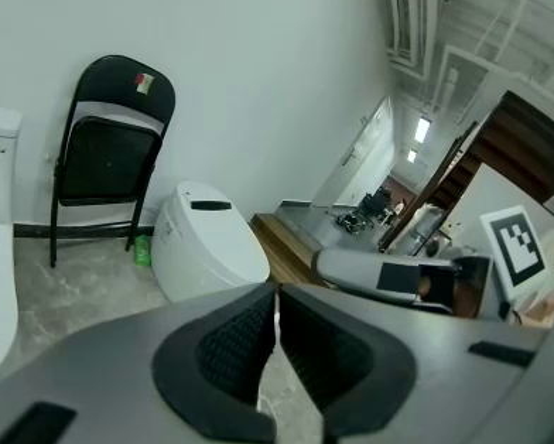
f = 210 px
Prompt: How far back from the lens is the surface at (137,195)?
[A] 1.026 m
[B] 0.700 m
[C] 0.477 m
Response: A

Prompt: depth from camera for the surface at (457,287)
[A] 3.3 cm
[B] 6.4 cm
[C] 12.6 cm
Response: C

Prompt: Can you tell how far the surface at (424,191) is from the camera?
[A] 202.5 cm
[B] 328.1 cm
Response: B

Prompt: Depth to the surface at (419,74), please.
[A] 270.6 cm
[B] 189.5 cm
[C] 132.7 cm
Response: B

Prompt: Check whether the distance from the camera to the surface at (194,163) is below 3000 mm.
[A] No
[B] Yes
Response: B

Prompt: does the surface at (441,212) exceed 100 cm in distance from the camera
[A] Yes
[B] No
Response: A

